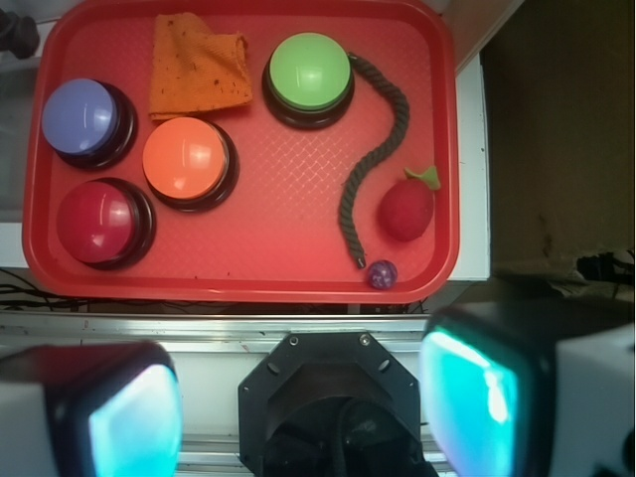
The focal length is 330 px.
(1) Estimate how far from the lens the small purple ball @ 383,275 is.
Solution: 28.1 cm
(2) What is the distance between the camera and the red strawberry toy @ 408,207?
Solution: 26.9 cm
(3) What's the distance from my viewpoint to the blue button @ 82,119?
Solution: 26.9 cm
